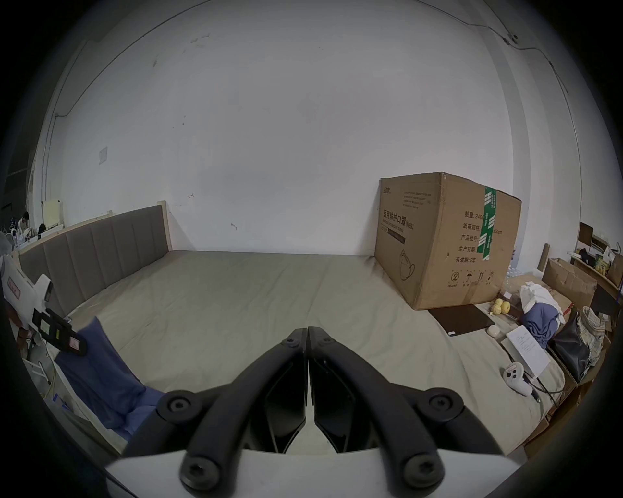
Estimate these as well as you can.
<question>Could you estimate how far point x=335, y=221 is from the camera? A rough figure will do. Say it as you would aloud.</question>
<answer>Forty-four inches.</answer>
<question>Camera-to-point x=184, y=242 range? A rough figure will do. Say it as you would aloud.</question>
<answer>Forty-six inches.</answer>
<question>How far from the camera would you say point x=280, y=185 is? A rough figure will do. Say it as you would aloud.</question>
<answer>Forty-one inches.</answer>
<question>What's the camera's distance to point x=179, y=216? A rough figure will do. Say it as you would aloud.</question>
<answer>Forty-four inches.</answer>
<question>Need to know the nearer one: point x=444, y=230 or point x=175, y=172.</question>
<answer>Point x=444, y=230.</answer>
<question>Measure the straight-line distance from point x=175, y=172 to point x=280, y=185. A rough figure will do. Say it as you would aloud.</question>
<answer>Thirty-two inches.</answer>
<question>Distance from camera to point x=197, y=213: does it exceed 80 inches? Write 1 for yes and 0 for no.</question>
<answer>0</answer>
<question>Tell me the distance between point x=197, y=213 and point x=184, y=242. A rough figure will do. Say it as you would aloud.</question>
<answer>Ten inches.</answer>
